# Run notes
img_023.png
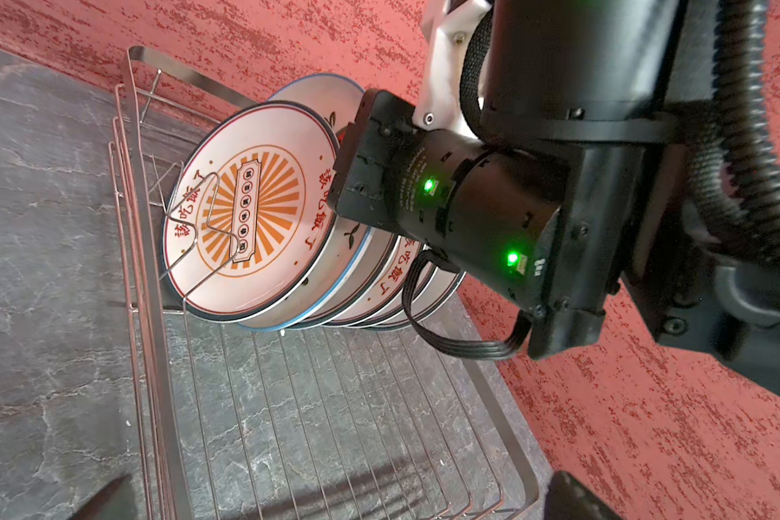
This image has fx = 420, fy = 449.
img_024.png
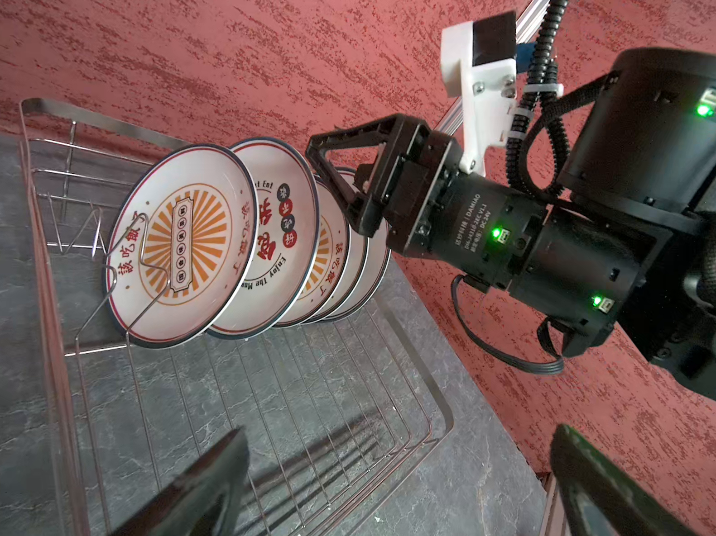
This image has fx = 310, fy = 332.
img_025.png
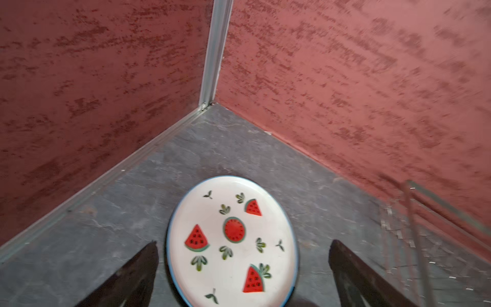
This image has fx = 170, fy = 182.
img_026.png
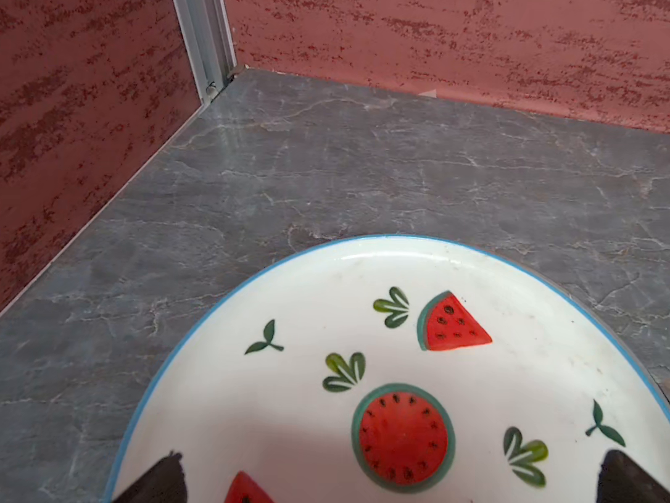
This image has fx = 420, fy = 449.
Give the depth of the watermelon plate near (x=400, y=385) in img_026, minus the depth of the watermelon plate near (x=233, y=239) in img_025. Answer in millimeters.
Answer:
-96 millimeters.
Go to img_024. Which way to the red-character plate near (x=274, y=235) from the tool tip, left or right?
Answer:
Left.
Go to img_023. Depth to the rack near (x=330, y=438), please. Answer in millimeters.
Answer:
Around 388 millimeters.
